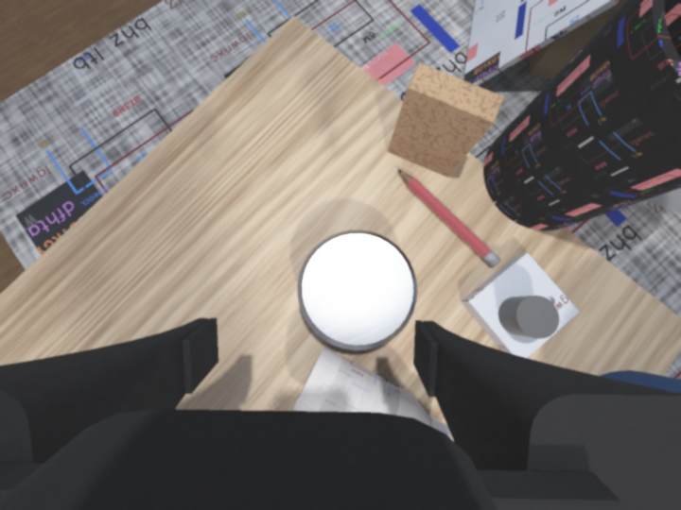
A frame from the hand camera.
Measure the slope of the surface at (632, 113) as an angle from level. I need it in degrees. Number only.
90
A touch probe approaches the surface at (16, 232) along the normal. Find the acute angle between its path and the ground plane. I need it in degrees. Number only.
90
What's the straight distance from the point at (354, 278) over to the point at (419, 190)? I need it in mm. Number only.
96
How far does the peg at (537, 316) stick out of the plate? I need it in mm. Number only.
25
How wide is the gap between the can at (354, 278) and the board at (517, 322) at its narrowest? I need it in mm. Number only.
42
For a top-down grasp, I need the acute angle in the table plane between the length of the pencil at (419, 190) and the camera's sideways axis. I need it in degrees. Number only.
46
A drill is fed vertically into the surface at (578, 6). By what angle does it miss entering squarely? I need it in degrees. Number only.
60
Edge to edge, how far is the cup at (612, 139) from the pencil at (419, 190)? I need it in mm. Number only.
33
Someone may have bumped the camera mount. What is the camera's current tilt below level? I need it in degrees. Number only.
81
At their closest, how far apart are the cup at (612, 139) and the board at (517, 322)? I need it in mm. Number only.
26
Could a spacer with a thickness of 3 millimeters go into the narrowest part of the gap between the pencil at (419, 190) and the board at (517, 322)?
Yes
